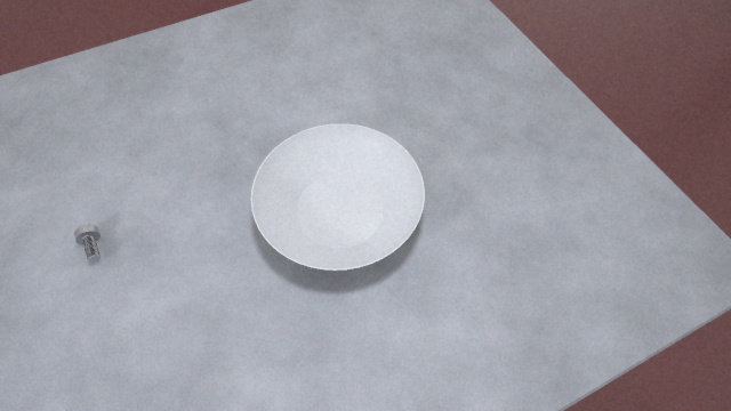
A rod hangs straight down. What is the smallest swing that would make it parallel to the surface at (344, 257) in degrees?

50

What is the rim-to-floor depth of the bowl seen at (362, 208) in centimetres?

3.2

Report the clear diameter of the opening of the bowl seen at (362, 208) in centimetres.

14.5

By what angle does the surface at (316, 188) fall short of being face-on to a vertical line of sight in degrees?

0

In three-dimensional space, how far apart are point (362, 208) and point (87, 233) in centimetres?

23.9

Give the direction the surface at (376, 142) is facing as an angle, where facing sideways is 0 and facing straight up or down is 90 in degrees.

39

